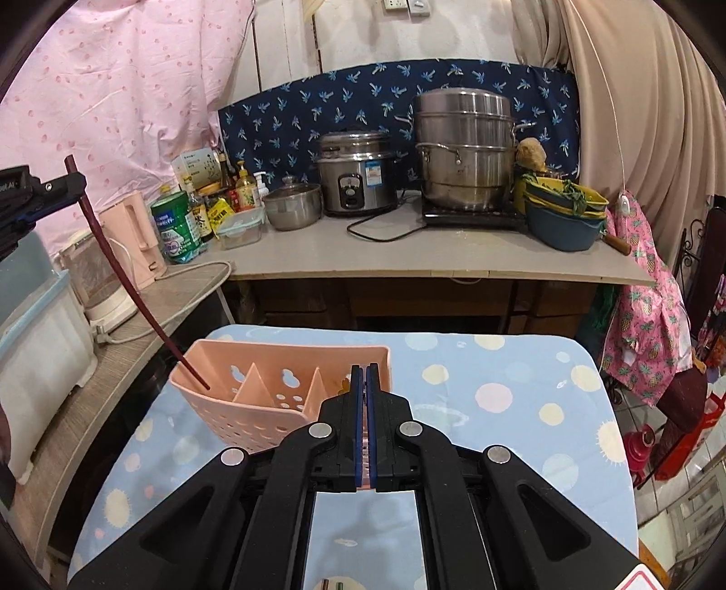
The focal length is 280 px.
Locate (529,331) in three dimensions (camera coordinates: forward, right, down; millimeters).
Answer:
(705, 471, 77)

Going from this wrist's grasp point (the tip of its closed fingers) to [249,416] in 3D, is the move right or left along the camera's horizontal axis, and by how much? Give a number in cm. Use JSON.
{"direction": "left", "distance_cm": 8.5}

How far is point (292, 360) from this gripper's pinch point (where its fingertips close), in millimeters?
116

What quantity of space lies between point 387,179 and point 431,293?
372mm

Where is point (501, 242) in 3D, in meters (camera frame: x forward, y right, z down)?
(0.609, 0.328, -0.151)

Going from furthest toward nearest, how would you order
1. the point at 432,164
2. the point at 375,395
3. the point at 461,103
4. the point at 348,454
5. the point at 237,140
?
the point at 237,140
the point at 432,164
the point at 461,103
the point at 375,395
the point at 348,454

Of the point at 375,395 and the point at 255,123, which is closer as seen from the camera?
the point at 375,395

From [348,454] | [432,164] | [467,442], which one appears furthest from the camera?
[432,164]

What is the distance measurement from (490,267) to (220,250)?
2.404ft

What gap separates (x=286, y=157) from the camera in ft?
3.34

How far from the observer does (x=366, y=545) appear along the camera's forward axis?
0.19m

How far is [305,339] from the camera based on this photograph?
0.45m

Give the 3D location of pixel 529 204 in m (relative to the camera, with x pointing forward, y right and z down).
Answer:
(0.581, 0.407, -0.248)

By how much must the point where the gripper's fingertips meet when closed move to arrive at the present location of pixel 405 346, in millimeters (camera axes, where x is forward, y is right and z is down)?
(278, 58, 25)

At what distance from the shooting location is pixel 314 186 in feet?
2.58

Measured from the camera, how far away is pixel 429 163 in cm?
64.0

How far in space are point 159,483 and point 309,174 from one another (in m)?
1.13

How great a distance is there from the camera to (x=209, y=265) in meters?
0.60

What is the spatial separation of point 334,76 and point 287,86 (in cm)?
18.6

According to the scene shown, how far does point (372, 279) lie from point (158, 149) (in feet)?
2.94

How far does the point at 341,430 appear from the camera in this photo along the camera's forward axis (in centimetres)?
8.2

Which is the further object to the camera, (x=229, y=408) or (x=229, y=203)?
(x=229, y=203)

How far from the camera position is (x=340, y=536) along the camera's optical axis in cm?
19.7

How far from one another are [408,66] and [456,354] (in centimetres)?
95.5

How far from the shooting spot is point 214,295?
0.62 metres

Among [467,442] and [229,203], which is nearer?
[467,442]

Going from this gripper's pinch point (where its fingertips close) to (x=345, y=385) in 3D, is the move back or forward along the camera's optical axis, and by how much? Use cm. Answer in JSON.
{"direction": "forward", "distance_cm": 10.6}
